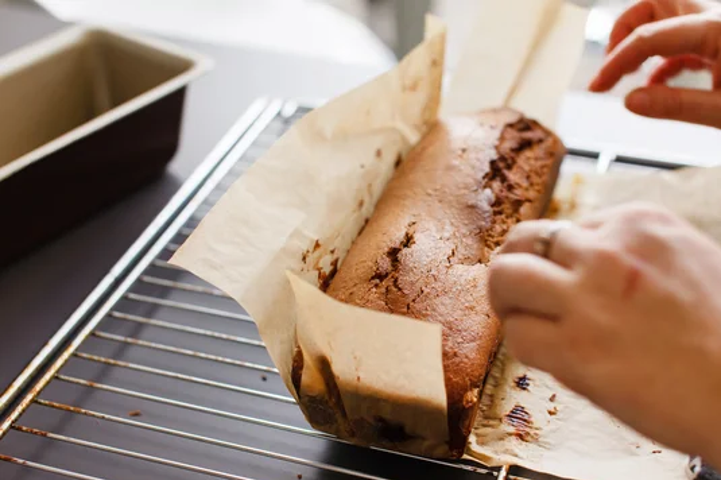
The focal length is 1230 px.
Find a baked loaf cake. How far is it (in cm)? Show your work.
Location: (452, 239)
Endpoints: (382, 436), (492, 109)
Size in the image = sqrt((492 - 382)^2 + (436 - 109)^2) = 345 px
Actual size ≈ 20.0 cm
Distance from the camera = focal length * actual size / size in the image = 1230 * 20.0 / 345 = 71.3 cm
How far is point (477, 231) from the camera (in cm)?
71.8
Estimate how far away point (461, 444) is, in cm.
64.1
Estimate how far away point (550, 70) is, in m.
0.853
